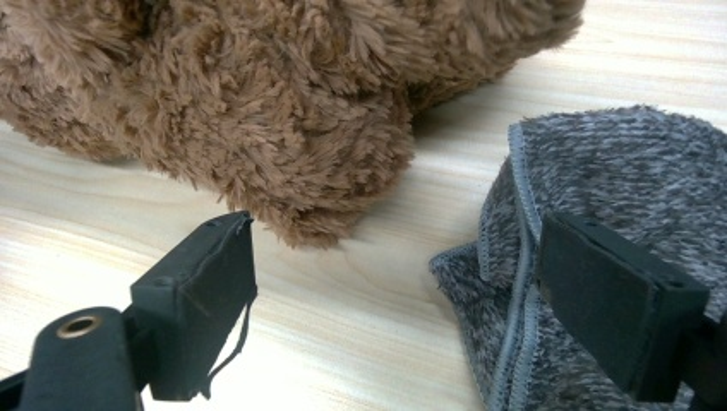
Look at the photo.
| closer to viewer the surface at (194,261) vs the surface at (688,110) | the surface at (194,261) |
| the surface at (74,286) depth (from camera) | 8 in |
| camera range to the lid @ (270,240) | no lid in this image |
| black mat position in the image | not found |
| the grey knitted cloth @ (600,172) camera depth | 5 in |
